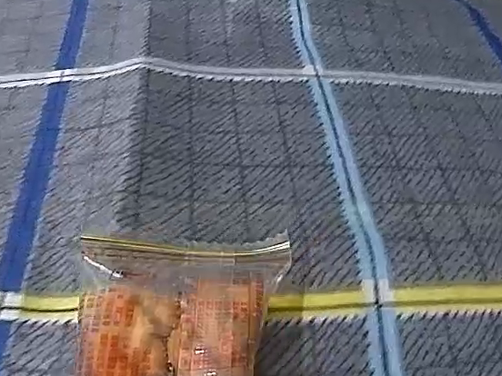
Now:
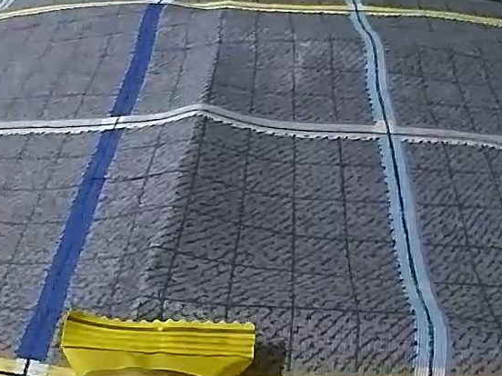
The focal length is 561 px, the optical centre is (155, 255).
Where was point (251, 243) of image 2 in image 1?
[204, 179]
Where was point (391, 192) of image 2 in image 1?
[325, 124]
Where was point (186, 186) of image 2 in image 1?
[140, 133]
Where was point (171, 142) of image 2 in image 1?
[118, 93]
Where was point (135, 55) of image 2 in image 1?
[70, 16]
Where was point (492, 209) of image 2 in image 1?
[415, 136]
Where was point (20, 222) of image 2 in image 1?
out of view
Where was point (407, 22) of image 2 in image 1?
out of view
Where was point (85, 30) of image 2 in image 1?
out of view
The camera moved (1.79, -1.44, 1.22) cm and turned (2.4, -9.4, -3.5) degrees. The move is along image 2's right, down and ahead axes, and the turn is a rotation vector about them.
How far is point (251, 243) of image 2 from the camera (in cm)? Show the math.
In image 1: (204, 179)
Lens distortion: small
Corrected for the turn = (204, 179) rotated by (-2.4, 9.4, 3.5) degrees = (302, 207)
Shift in x = 302 - 251 = 51 px
Pixels from centre = 302 - 155 = 147 px
Depth = (focal length * move right - pixels from centre * move ahead) / shift = (561 * 1.79 - 147 * 1.22) / 51 = (1004.19 - 179.34) / 51 = 824.85 / 51 = 16.2 cm
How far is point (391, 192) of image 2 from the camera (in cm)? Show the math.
In image 1: (325, 124)
Lens distortion: too large to triangulate
Estimated depth ~ 17.0 cm
